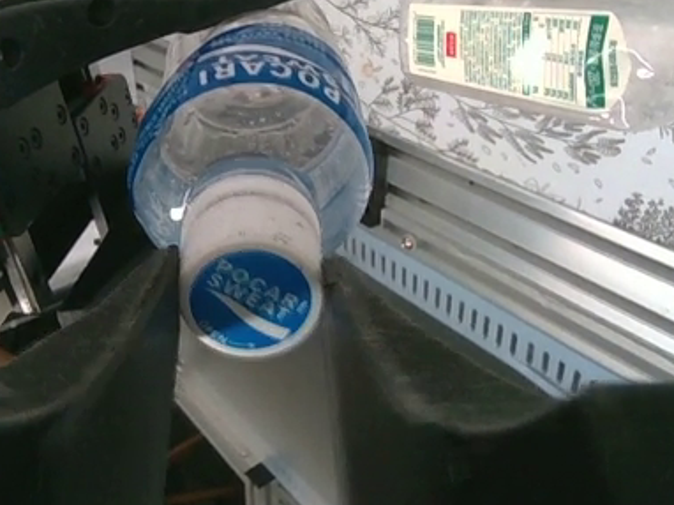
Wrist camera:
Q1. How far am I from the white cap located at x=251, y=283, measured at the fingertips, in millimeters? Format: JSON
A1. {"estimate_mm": 15}

